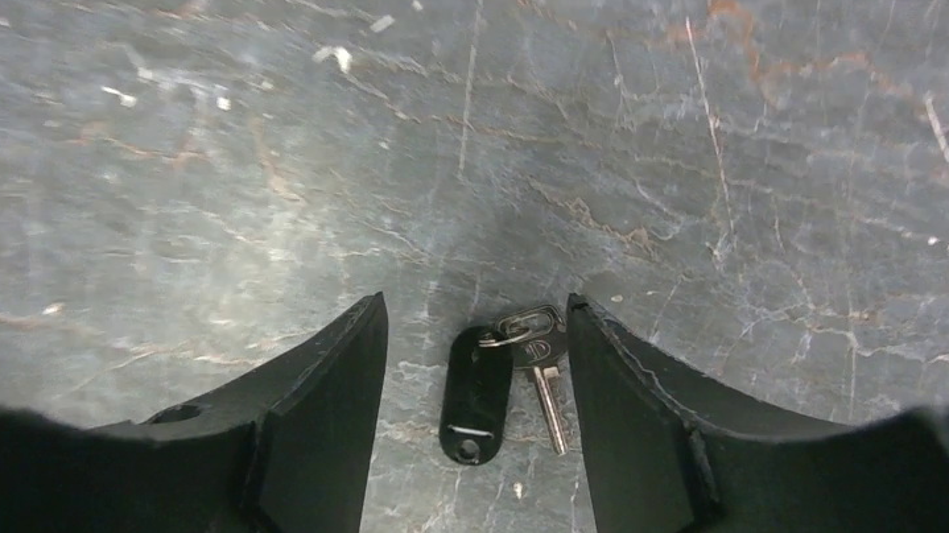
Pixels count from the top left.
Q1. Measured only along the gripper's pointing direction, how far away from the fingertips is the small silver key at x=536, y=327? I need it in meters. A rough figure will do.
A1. Roughly 0.02 m ahead of the tips.

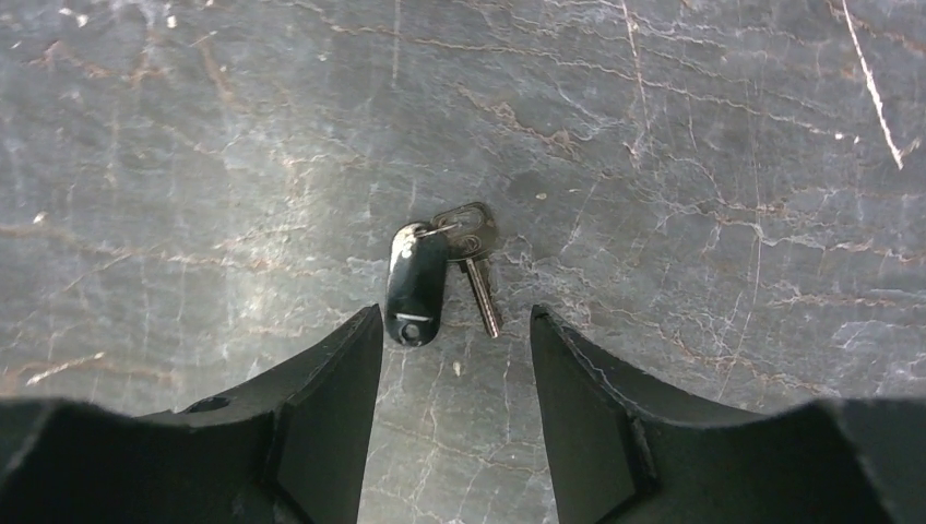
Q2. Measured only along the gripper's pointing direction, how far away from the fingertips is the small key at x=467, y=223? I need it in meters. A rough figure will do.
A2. Roughly 0.04 m ahead of the tips.

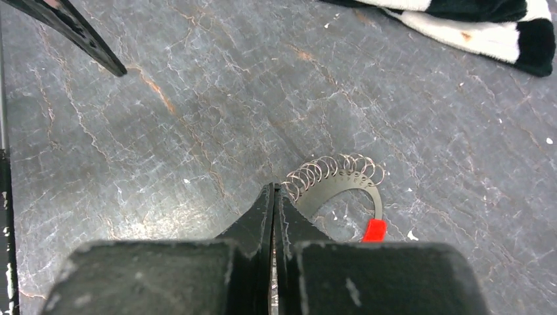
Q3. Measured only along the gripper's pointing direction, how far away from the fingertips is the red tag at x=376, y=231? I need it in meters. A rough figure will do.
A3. Roughly 0.03 m ahead of the tips.

